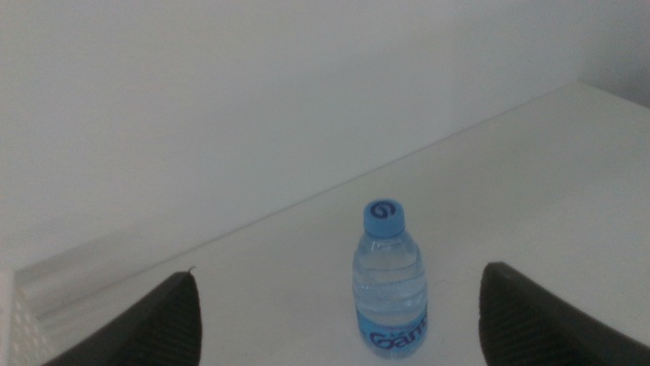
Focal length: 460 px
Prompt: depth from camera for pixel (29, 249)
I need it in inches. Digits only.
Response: 19.1

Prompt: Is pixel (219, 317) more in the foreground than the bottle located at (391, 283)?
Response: Nope

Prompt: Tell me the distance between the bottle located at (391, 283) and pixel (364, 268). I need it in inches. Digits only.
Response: 1.0

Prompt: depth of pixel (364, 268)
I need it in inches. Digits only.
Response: 14.1

